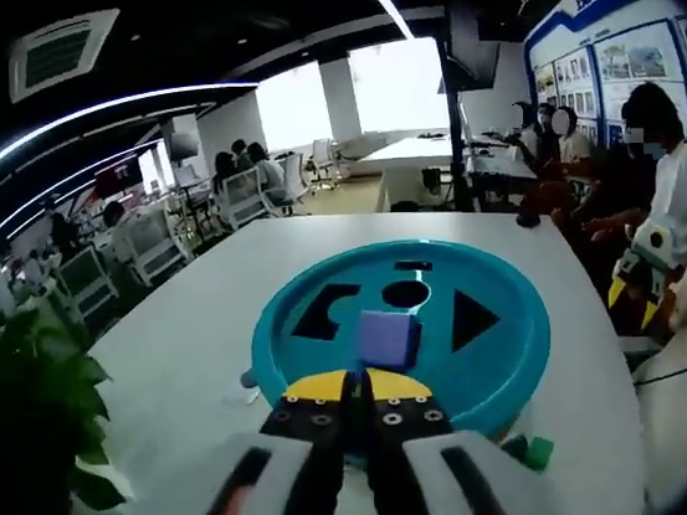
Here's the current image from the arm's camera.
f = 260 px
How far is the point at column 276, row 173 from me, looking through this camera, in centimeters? About 256.8 cm.
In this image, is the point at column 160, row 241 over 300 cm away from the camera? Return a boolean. False
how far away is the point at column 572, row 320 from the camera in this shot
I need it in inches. About 12.3 in.
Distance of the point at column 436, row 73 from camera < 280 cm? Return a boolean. False
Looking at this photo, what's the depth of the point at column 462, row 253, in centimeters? About 20.4 cm.
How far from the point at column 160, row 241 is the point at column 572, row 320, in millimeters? About 2509 mm.
